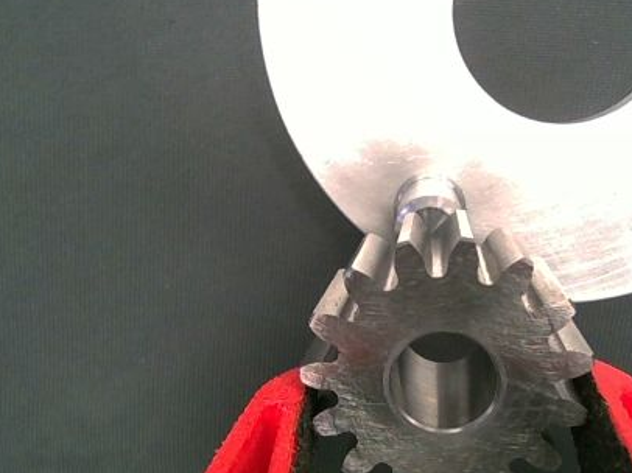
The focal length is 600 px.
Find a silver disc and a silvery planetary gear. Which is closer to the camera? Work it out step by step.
Silver disc: at (631, 196), depth ≈ 13.7 cm
Silvery planetary gear: at (413, 287), depth ≈ 7.9 cm
Compare the depths: 7.9 < 13.7
Closer to the camera: silvery planetary gear
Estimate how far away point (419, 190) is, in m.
0.13
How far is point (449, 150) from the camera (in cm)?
13.6
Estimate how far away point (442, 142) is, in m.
0.14
